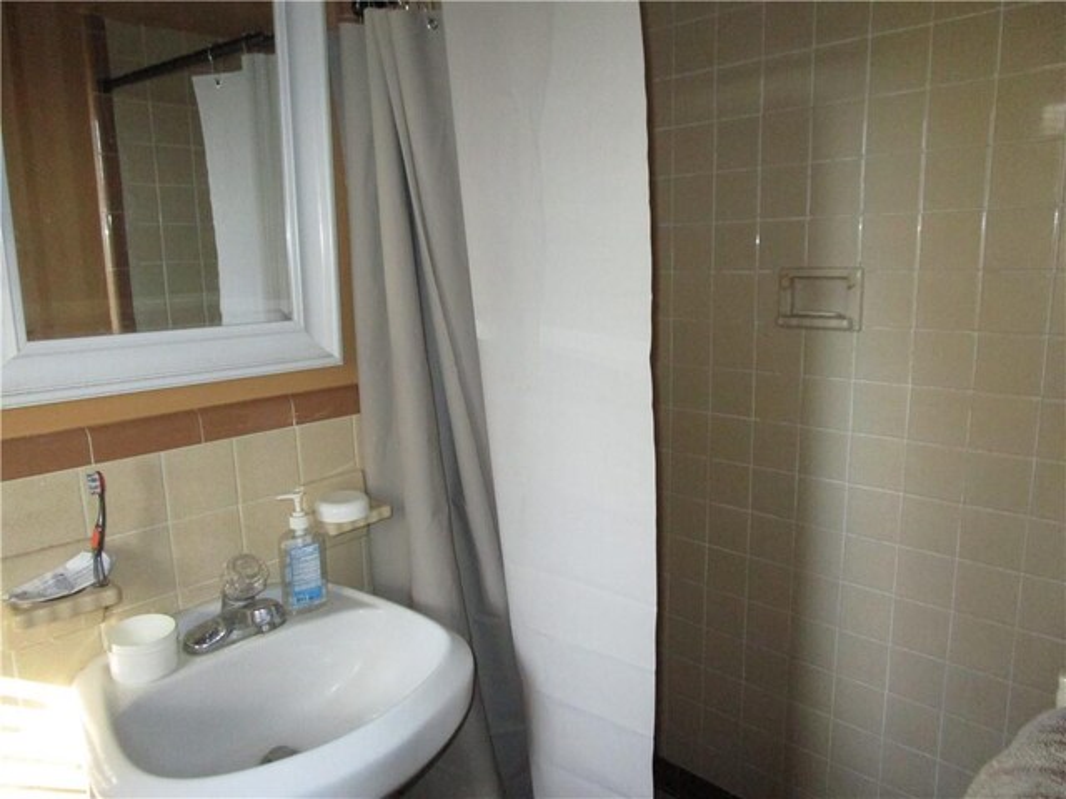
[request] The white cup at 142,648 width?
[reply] Around 8 cm
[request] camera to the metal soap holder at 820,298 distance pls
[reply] Around 208 cm
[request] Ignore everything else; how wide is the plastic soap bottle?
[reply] Around 7 cm
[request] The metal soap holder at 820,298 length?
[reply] Around 16 cm
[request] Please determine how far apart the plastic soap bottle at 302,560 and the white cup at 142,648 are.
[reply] Around 25 cm
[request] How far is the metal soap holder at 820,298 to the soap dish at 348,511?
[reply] Around 103 cm
